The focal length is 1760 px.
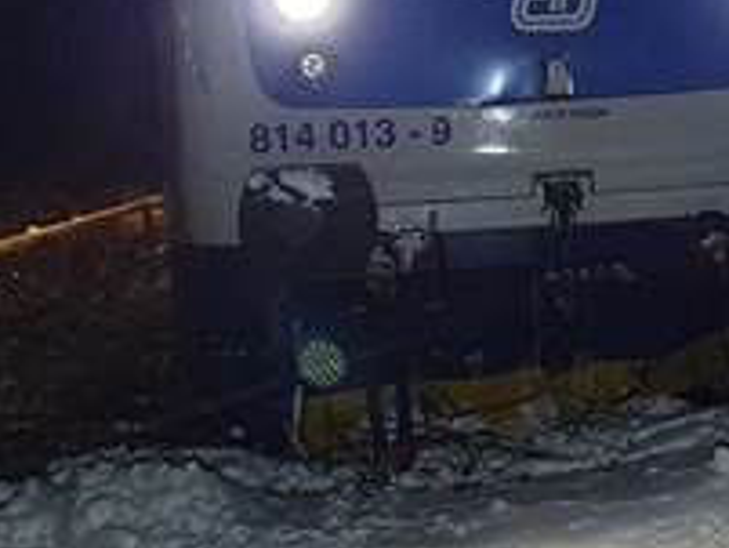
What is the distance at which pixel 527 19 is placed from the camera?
5.98 metres

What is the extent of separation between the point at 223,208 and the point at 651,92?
1.55 metres

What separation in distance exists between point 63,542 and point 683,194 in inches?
93.2

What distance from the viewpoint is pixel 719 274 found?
6.17m

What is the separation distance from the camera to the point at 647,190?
20.2ft

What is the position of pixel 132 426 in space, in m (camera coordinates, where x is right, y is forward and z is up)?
(-1.12, 8.94, -0.74)

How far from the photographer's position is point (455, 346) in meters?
6.51

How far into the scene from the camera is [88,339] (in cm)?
1263

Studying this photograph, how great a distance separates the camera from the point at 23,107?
92.4 feet

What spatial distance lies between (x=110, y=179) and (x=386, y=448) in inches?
827

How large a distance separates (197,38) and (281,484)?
5.14 ft

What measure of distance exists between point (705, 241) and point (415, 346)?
1.09m

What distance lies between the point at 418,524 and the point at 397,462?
26.3 inches

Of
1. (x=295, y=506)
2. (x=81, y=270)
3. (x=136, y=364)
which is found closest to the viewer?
(x=295, y=506)

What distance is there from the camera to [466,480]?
5.92 m

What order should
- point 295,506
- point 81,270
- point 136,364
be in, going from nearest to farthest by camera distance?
point 295,506 → point 136,364 → point 81,270

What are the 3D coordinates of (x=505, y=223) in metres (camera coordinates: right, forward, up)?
(0.50, 6.19, 0.18)

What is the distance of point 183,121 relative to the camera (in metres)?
6.30

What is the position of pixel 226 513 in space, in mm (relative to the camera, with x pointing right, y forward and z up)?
(-425, 5727, -752)

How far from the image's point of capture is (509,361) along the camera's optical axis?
21.5 ft

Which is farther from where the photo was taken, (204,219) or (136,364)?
(136,364)

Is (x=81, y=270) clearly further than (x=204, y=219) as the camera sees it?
Yes
